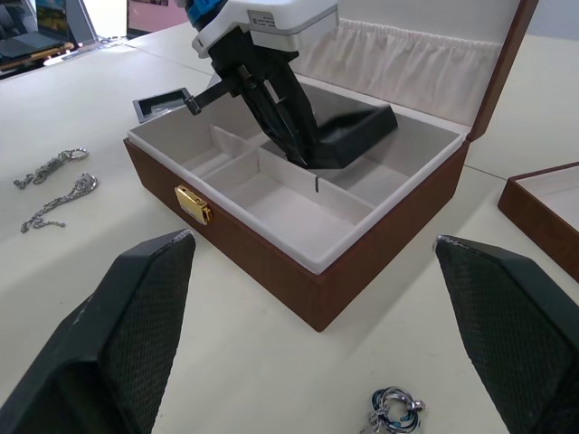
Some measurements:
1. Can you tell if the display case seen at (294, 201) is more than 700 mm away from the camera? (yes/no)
no
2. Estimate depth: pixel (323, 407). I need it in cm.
Approximately 18.1 cm.
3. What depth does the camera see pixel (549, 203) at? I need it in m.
About 0.276 m.
